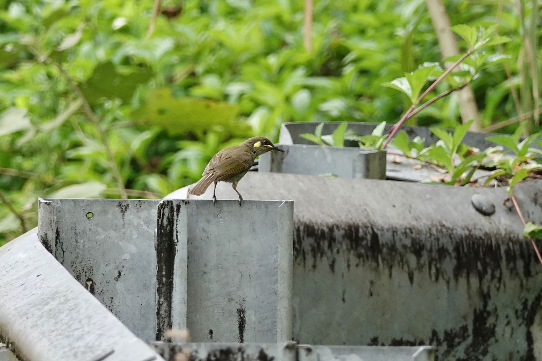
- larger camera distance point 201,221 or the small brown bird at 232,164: the small brown bird at 232,164
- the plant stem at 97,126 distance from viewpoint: 190 cm
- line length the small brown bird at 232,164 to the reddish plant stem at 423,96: 36 cm
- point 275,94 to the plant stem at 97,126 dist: 54 cm
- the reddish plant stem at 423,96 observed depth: 143 cm
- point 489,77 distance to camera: 238 cm
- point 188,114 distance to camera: 200 cm
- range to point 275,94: 229 cm
